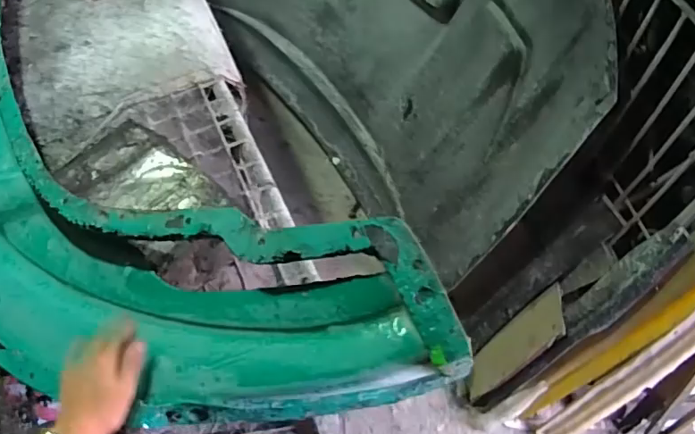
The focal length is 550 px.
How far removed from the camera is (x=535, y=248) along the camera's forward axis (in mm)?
1445

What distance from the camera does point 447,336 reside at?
0.461 metres

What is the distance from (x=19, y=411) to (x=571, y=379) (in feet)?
4.289

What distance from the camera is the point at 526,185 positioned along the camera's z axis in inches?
50.60

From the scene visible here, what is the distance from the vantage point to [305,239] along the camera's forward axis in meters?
0.520

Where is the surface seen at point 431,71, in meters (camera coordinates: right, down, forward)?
(0.252, -0.415, 1.522)

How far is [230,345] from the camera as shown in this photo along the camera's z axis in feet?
1.781

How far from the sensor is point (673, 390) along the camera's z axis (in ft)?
4.346

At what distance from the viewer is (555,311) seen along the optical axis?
133.3cm

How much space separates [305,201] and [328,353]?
1395 mm

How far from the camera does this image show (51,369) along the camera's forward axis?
56.8 centimetres

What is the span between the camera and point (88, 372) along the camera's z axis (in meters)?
0.502

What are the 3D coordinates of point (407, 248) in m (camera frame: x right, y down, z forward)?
(0.054, 0.027, 0.489)

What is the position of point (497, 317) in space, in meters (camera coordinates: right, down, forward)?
(0.432, 0.267, 1.493)

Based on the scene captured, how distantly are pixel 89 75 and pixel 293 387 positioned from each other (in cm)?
79.9
